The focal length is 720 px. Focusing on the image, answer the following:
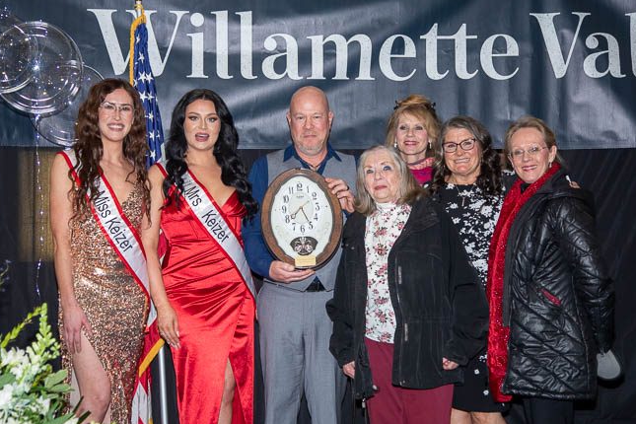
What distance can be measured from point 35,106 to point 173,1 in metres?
0.88

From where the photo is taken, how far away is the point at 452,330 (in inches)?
103

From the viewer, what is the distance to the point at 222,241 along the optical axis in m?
2.97

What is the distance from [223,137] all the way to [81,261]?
78 cm

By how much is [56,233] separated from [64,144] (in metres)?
0.84

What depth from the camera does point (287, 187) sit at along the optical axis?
2780 mm

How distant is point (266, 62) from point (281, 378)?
1.58m

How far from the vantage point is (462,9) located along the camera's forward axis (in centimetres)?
368

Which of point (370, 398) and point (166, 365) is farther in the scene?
point (166, 365)

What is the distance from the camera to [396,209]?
2.66 metres

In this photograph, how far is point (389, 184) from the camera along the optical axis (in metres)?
2.64

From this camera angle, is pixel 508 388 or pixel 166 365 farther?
pixel 166 365

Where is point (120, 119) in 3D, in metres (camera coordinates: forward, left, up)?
(2.78, 0.76, 0.36)

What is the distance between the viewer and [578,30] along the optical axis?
3.73 meters

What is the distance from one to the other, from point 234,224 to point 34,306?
1.24 m

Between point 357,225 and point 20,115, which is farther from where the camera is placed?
point 20,115

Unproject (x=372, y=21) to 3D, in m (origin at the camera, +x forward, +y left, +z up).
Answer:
(3.64, -0.27, 0.96)

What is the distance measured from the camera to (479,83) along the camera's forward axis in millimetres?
3701

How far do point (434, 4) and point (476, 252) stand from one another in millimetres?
1454

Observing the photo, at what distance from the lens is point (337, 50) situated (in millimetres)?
3622

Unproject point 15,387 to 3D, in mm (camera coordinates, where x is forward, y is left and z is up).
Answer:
(1078, 455, -263)
